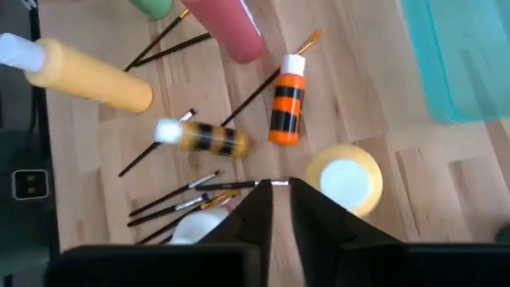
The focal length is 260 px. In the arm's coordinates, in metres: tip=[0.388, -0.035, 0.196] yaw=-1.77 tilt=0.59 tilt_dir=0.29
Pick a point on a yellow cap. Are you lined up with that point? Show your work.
Yellow cap: pixel (345, 179)
Going straight down, the gripper lands at: (321, 184)
Error right in the image ≈ 0.025 m
Error up in the image ≈ 0.003 m
Image right, in the arm's axes = (cos(yaw), sin(yaw)) = (cos(-1.77), sin(-1.77)) = (-0.198, -0.980)
Image up, in the arm's axes = (-sin(yaw), cos(yaw)) = (0.980, -0.198)
Move = error right · image right + error up · image up = 0.025 · (-0.198, -0.980) + 0.003 · (0.980, -0.198) = (-0.002, -0.025) m
New position = tip + move = (0.388, -0.035) + (-0.002, -0.025) = (0.386, -0.060) m
Distance to move = √((-0.002)² + (-0.025)²) = 0.025 m
Lined up (within 0.02 m)? 0.025 ≥ 0.02, so no
